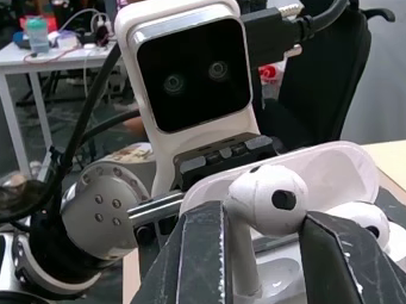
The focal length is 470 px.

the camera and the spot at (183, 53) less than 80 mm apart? No
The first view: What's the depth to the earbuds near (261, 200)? 99 mm
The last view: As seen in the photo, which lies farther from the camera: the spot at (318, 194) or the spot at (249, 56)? The spot at (249, 56)
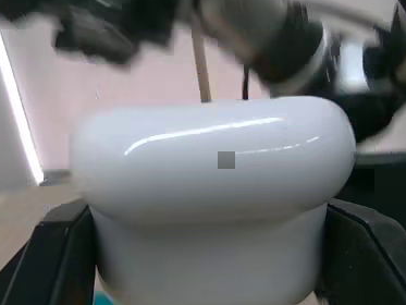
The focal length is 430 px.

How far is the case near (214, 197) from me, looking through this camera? 77 mm
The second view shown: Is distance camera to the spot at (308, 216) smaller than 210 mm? Yes
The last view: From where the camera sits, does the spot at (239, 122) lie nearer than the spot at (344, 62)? Yes
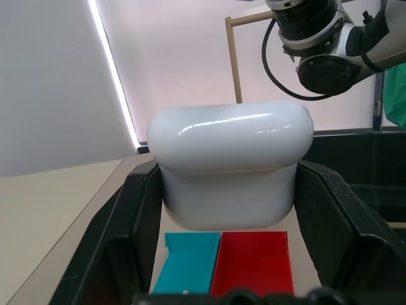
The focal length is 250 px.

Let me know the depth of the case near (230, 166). 79 mm
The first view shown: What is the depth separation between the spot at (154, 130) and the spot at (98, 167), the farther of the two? 88 mm
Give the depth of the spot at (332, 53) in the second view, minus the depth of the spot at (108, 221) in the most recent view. 262 mm
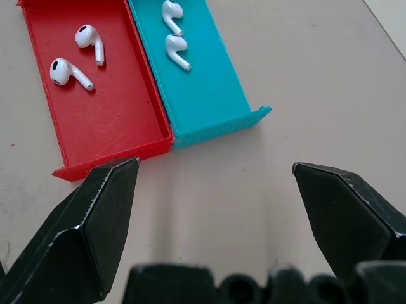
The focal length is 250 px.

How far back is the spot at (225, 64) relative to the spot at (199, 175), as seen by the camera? 30 mm
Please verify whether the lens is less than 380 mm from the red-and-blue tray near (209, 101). Yes
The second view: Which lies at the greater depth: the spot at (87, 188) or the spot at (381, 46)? The spot at (381, 46)
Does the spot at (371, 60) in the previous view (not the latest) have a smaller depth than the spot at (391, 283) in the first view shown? No
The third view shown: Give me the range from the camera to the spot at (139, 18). 912 mm
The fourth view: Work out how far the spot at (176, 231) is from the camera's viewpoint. 174 mm
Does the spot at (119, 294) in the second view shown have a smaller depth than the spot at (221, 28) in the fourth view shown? Yes
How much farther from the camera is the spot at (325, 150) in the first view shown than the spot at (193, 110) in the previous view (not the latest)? 37 mm
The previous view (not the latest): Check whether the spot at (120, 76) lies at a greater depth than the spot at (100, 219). Yes
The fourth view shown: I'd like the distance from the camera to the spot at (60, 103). 180 mm
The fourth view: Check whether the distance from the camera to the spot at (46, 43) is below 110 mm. No
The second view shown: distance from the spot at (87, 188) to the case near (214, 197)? 23 mm
